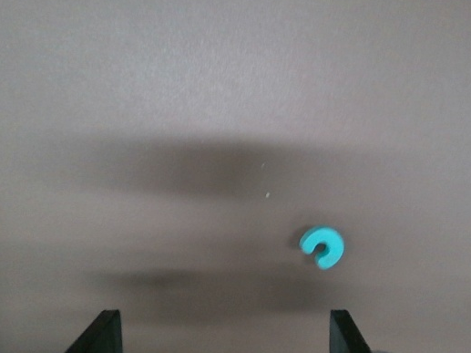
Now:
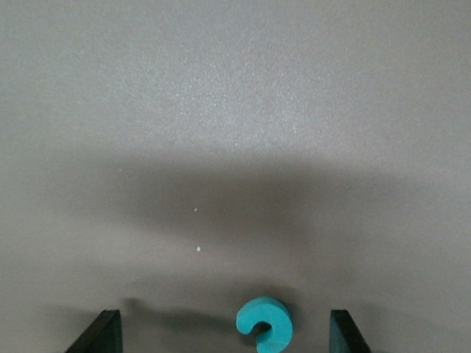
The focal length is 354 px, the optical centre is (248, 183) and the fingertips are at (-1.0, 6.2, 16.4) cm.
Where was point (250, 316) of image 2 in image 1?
[311, 240]
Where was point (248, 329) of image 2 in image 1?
[310, 250]
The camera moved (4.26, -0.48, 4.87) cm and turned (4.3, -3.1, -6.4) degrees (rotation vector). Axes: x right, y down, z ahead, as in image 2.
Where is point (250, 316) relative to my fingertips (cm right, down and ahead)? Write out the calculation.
Match in image 1: (311, 240)
Lens distortion: small
Corrected for the turn = (311, 240) rotated by (-4.3, 3.1, 6.4) degrees = (324, 276)
Shift in x = 324 - 250 = 74 px
Pixels from centre = 324 - 248 = 76 px
Depth = (focal length * move right - pixels from centre * move ahead) / shift = (354 * 4.26 - 76 * 4.87) / 74 = (1508.04 - 370.12) / 74 = 1137.92 / 74 = 15.4 cm
Right of the camera = (x - centre x) * depth / focal length = (250 - 248) * 15.4 / 354 = 0.1 cm
Down from the camera = (y - centre y) * depth / focal length = (316 - 183) * 15.4 / 354 = 5.8 cm
Offset = (right, down, depth) - fingertips = (0.1, 5.8, 15.4) - (-1.0, 6.2, 16.4) = (1.1, -0.4, -1.0) cm
Between the fingers? yes
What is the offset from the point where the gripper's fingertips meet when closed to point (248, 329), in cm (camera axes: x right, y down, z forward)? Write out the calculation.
Match in image 1: (310, 250)
Lens distortion: small
Corrected for the turn = (310, 250) rotated by (-4.3, 3.1, 6.4) degrees = (322, 287)
Shift in x = 322 - 248 = 74 px
Pixels from centre = 322 - 248 = 74 px
Depth = (focal length * move right - pixels from centre * move ahead) / shift = (354 * 4.26 - 74 * 4.87) / 74 = (1508.04 - 360.38) / 74 = 1147.66 / 74 = 15.5 cm
Right of the camera = (x - centre x) * depth / focal length = (248 - 248) * 15.5 / 354 = 0.0 cm
Down from the camera = (y - centre y) * depth / focal length = (329 - 183) * 15.5 / 354 = 6.4 cm
Offset = (right, down, depth) - fingertips = (0.0, 6.4, 15.5) - (-1.0, 6.2, 16.4) = (1.0, 0.2, -0.9) cm
Between the fingers? yes
